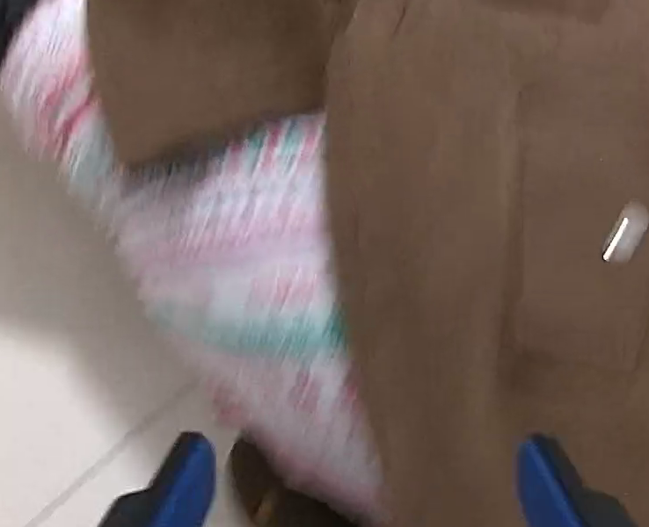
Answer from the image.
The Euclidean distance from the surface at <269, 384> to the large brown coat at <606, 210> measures 134 millimetres.
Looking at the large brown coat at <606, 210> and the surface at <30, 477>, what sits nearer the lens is the large brown coat at <606, 210>.
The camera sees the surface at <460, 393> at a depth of 145 millimetres.
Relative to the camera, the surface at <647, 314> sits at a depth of 153 millimetres.
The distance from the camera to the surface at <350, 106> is 195 millimetres.
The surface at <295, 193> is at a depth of 184 millimetres.
